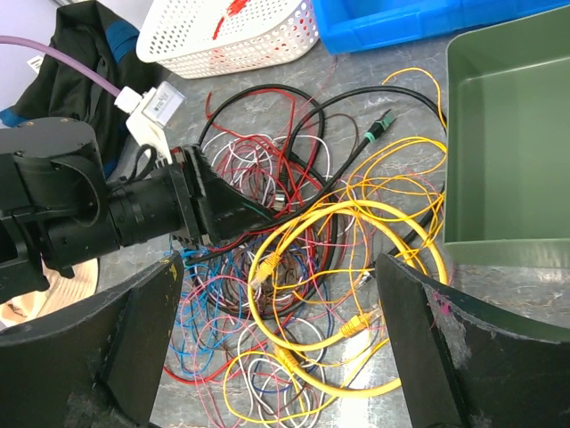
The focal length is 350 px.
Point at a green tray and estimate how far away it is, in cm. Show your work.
Location: (508, 204)
Edges: (507, 23), (507, 265)
Size in pixels = 265 - 23 = 242 px
Real size ≈ 20.4 cm
Distance = focal length · real size / size in pixels = 350 · 20.4 / 242 = 29.5 cm
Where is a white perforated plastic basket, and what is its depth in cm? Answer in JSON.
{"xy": [272, 31], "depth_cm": 43.2}
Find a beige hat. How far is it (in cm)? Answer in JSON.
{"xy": [28, 307], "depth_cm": 55.4}
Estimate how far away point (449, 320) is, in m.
0.085
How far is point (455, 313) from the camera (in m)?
0.084
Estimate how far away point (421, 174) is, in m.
0.345
